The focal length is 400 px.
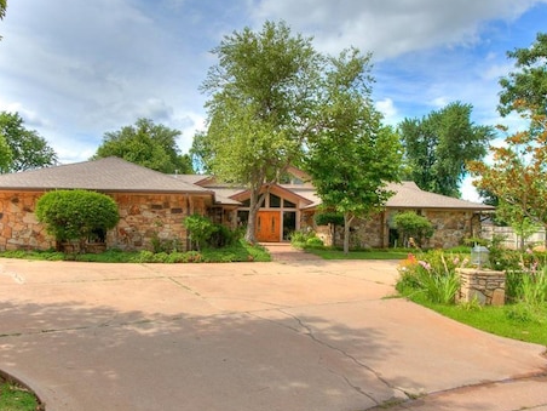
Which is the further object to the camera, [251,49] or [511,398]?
[251,49]

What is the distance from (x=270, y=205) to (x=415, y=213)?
8.44m

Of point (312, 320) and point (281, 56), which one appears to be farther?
point (281, 56)

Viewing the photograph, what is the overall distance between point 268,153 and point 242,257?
4.52m

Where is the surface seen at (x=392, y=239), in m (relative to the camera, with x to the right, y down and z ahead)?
(6.41, 1.88, 22.00)

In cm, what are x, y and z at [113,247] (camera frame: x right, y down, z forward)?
(-586, 155, 1420)

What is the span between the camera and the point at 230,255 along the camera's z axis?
46.8 ft

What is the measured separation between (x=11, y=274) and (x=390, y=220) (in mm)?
17903

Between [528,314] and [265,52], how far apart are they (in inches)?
568

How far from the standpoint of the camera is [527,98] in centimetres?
2295

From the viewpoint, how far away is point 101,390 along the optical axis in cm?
330

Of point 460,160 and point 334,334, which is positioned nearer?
point 334,334

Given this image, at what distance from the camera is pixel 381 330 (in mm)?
5784

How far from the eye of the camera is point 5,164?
1200 inches

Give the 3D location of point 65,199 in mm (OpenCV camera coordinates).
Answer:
(-6587, -185, 12345)

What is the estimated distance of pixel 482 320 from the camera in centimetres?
631

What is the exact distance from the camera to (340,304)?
732 centimetres

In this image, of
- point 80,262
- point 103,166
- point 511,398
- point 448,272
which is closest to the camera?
point 511,398

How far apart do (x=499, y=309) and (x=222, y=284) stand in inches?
215

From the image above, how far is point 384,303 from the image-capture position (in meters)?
7.45

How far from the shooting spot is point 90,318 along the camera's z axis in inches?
222

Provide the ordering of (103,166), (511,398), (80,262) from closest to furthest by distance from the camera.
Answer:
(511,398) → (80,262) → (103,166)

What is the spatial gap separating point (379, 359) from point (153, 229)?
11.4m
